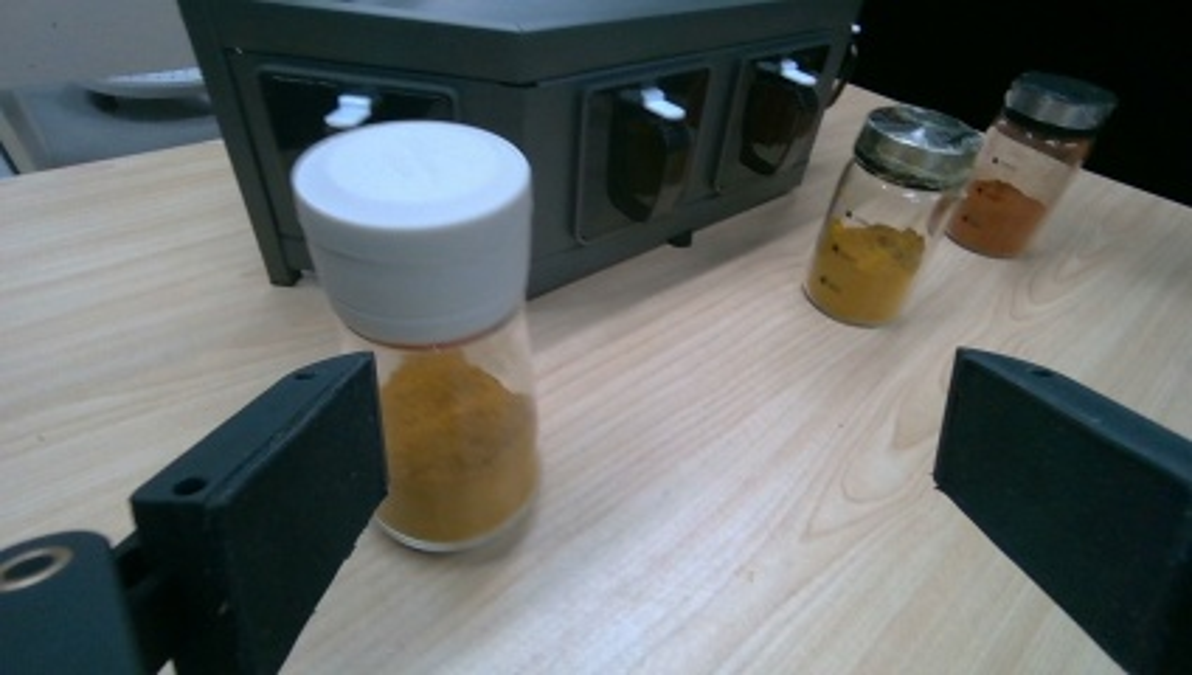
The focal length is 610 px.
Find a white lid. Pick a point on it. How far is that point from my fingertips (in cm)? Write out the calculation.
Where the fingertips would meet: at (648, 379), depth ≈ 11.4 cm
White lid: at (411, 189), depth ≈ 14.4 cm
Ahead = object depth − fingertip depth = 14.4 − 11.4 = 3.0 cm
Right of the fingertips ≈ -5.3 cm
Down from the fingertips ≈ -4.3 cm
Distance = √(ahead² + right² + down²) = √(3.0² + (-5.3)² + (-4.3)²) = 7.5 cm
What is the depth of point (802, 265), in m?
0.391
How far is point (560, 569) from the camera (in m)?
0.222
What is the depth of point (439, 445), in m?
0.185
